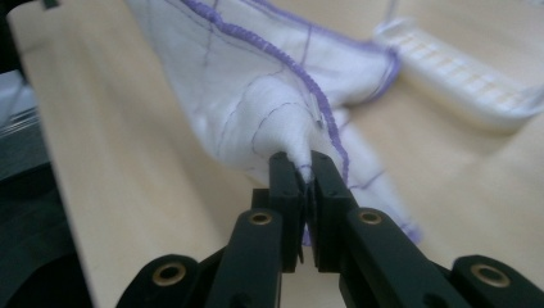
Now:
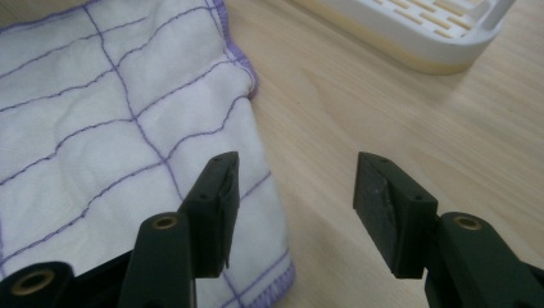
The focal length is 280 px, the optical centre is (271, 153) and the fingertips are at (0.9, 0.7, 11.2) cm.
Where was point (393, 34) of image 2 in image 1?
[458, 101]
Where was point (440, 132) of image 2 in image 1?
[488, 177]
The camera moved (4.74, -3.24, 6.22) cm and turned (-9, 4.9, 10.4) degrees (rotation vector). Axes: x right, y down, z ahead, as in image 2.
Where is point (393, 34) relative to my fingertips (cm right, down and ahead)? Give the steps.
Match in image 1: (458, 101)
Lens distortion: small
With the camera's turn undone = (458, 101) rotated by (9, -4.9, -10.4) degrees = (417, 26)
Disparity in x = 417 − 393 = 24 px
Pixels from centre = 417 − 271 = 146 px
Depth = (focal length × move right − pixels from centre × move ahead) / disparity = (280 × 4.74 − 146 × 6.22) / 24 = (1327.2 − 908.12) / 24 = 419.08 / 24 = 17.5 cm
Right of the camera = (x − centre x) × depth / focal length = (393 − 271) × 17.5 / 280 = 7.6 cm
Down from the camera = (y − centre y) × depth / focal length = (34 − 153) × 17.5 / 280 = -7.4 cm
Offset = (right, down, depth) − fingertips = (7.6, -7.4, 17.5) − (0.9, 0.7, 11.2) = (6.7, -8.1, 6.3) cm
If I closed now, would that point be between the fingertips? no
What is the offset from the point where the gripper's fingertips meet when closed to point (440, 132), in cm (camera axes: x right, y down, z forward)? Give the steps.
Match in image 1: (488, 177)
Lens distortion: small
With the camera's turn undone = (488, 177) rotated by (9, -4.9, -10.4) degrees = (451, 97)
Disparity in y = 97 − 132 = -35 px
Pixels from centre = 97 − 153 = -56 px
Depth = (focal length × move down − pixels from centre × move ahead) / disparity = (280 × (-3.24) − (-56) × 6.22) / (-35) = (-907.2 − (-348.32)) / (-35) = -558.88 / (-35) = 16.0 cm
Right of the camera = (x − centre x) × depth / focal length = (440 − 271) × 16.0 / 280 = 9.7 cm
Down from the camera = (y − centre y) × depth / focal length = (132 − 153) × 16.0 / 280 = -1.2 cm
Offset = (right, down, depth) − fingertips = (9.7, -1.2, 16.0) − (0.9, 0.7, 11.2) = (8.8, -1.9, 4.8) cm
If I closed now, would that point be between the fingertips? no
